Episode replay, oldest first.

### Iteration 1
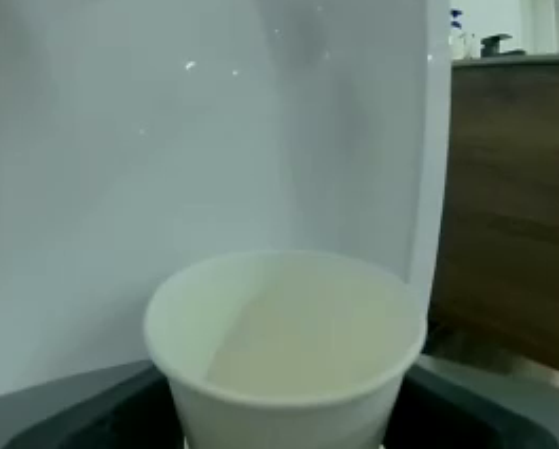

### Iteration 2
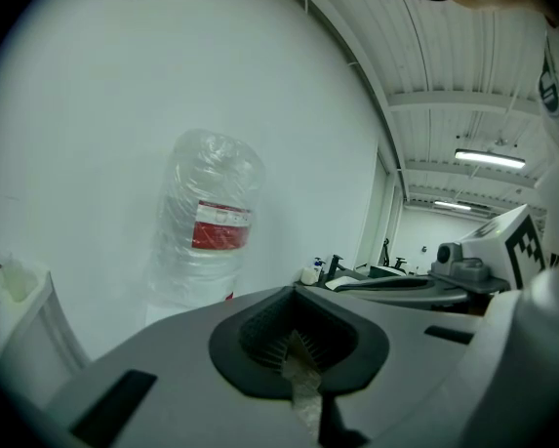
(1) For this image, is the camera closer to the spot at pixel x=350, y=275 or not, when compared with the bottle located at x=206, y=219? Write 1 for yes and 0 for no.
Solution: 0
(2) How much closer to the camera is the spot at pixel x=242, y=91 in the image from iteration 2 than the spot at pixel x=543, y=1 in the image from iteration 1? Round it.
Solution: 1.48 meters
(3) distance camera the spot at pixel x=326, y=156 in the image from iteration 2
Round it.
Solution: 0.88 meters
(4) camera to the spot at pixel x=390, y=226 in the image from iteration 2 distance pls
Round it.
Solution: 3.19 meters
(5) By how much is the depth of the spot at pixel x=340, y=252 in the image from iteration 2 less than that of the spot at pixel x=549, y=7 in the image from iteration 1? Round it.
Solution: 0.67 meters
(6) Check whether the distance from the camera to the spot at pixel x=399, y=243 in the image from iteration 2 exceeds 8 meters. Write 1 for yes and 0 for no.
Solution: 0
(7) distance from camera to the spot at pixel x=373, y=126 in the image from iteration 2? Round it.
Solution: 1.36 meters
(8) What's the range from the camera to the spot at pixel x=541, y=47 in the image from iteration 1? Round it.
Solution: 2.07 meters
